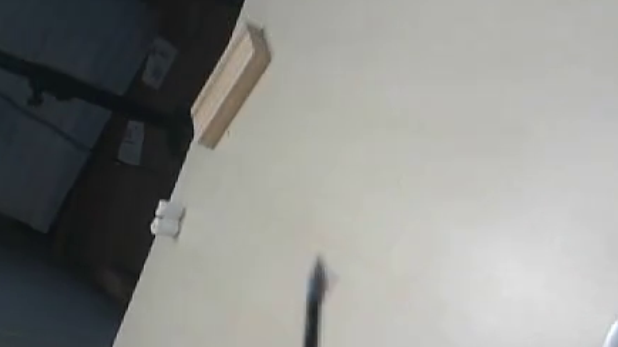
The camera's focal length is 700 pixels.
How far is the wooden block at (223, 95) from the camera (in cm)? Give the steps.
Physical size ≈ 12.1 cm
Opposite edges: (198, 141), (261, 30)
Size in pixels = √((261 − 198)² + (141 − 30)²) = 128 px
Distance = focal length × physical size / size in pixels = 700 × 12.1 / 128 = 66.2 cm
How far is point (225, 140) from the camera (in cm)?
68.1
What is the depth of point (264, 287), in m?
0.54
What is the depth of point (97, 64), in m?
1.63
